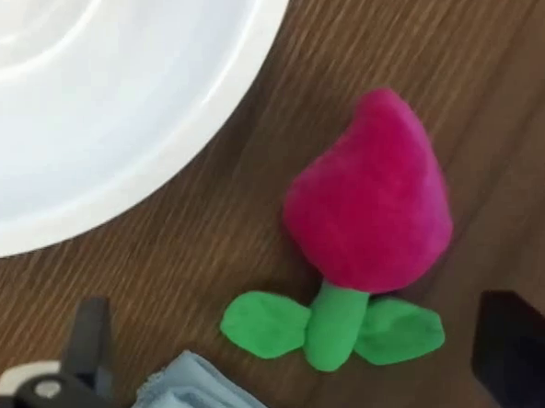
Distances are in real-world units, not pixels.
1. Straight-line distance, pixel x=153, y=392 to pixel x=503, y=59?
Approximately 7.6 in.
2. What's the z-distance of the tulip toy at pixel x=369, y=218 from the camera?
Approximately 9.8 in.
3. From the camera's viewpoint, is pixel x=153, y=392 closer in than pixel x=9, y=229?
No.
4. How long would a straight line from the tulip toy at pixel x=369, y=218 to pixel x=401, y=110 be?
Approximately 1.6 in.
